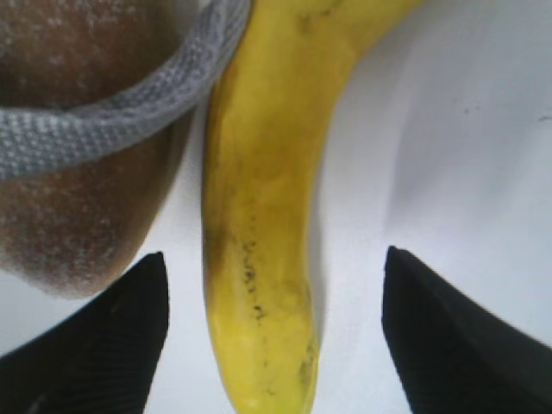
If a scanner bar swept this photo starting at its right side, which would it pass over sooner, the grey strap seen at (x=122, y=116) or the banana seen at (x=260, y=216)? Answer: the banana
If a marble started at the grey strap seen at (x=122, y=116) and rolled straight toward the right edge of the photo, would it cross the photo's centre line? Answer: yes
Compared with the right side of the image, does the left side show less or more of the bread seen at (x=78, y=191)? Answer: more
If the camera's view of one object were obstructed by the other after lining them up, which would be doing the obstructing, the grey strap seen at (x=122, y=116) or the banana seen at (x=260, y=216)? Answer: the grey strap
Counting pixel columns from the left edge, does the banana seen at (x=260, y=216) sit in a lower-numbered column than the bread seen at (x=78, y=191)? Answer: no
Taking image rows numbered from the top, is the row of the banana seen at (x=260, y=216) minus the row of the grey strap seen at (x=122, y=116) positive or negative? Answer: positive
